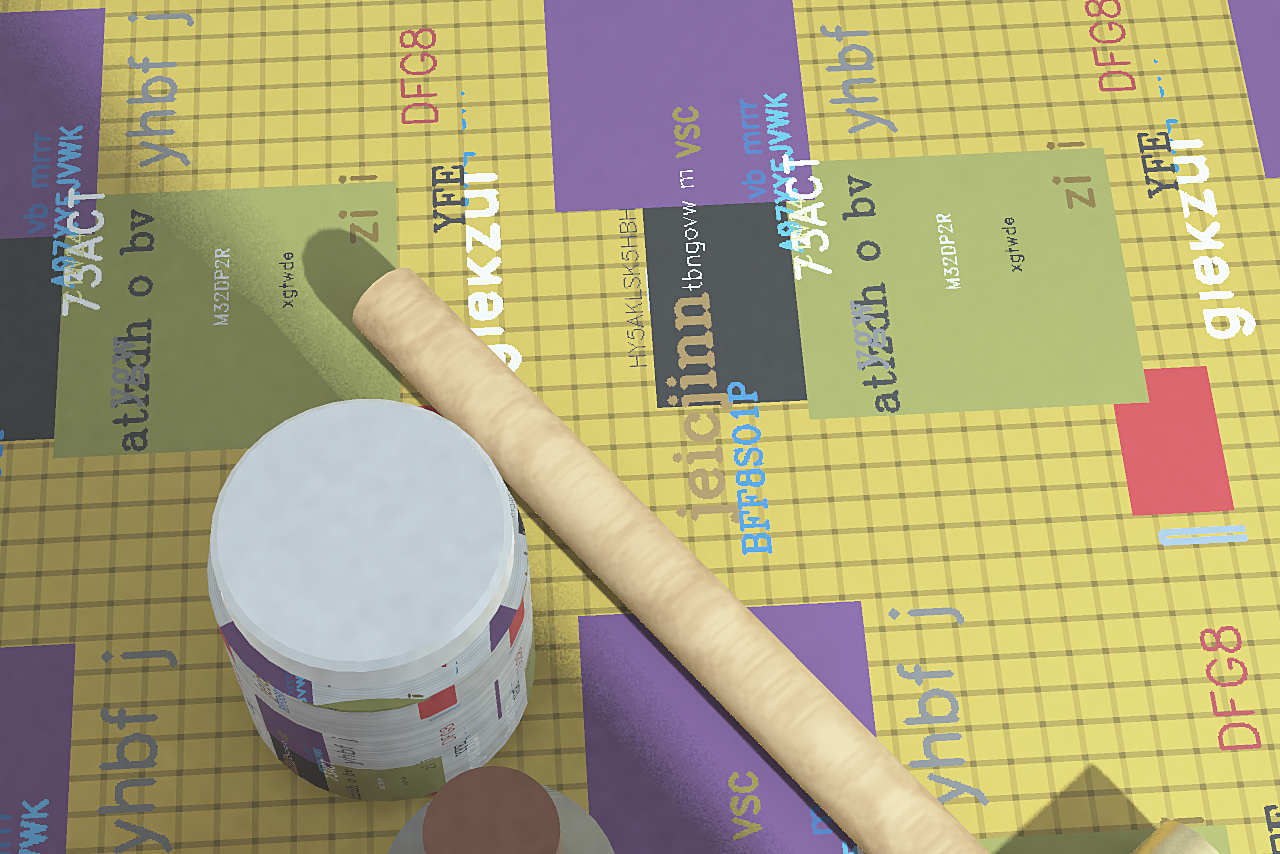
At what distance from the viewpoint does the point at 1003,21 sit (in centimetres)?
82.8

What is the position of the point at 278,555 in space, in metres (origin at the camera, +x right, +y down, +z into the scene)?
(-0.092, 0.033, 0.628)

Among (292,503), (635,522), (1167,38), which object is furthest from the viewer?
(1167,38)

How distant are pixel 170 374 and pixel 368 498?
0.15m

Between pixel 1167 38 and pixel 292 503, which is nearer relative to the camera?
pixel 292 503

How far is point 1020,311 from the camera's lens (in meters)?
0.78

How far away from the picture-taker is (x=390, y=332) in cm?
74.5

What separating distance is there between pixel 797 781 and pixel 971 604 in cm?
8.2

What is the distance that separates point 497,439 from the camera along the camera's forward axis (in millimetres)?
727

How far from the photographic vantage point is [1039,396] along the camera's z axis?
0.76 meters

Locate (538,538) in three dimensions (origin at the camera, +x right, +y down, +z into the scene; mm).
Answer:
(-30, 33, 737)

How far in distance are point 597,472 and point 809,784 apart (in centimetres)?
11.1

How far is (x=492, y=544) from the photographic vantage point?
630 millimetres

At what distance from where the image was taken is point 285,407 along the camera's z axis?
2.484 feet

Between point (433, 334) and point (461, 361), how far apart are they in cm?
1.3

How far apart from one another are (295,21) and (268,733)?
26.4 centimetres

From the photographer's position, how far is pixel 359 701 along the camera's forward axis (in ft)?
2.06

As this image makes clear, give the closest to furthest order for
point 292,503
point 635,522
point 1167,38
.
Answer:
point 292,503 → point 635,522 → point 1167,38

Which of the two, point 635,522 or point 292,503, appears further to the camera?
point 635,522

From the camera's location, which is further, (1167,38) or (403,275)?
(1167,38)

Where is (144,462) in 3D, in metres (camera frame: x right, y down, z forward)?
(-0.150, 0.011, 0.748)

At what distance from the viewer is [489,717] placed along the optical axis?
67.2 centimetres

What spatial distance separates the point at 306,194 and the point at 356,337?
0.06 m
